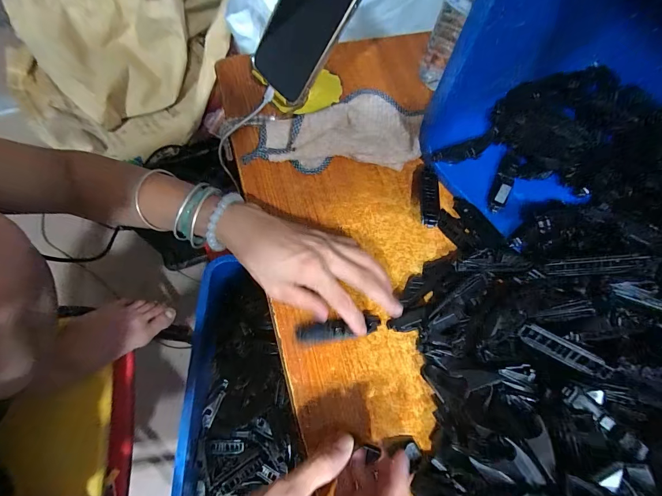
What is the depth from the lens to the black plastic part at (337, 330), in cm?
31.0
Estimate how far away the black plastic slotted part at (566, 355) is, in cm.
27.9
